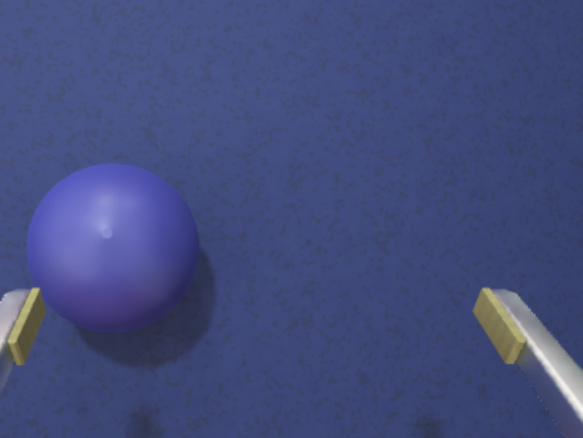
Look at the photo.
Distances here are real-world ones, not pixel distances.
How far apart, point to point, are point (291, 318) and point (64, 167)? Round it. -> They're about 11 cm apart.
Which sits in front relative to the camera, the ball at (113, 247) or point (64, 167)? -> Closer: the ball at (113, 247)
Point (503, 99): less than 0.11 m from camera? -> Nope
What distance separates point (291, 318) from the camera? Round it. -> I'd say 20 cm.
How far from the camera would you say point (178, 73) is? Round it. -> Estimated at 21 cm.
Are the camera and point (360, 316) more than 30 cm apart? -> Nope
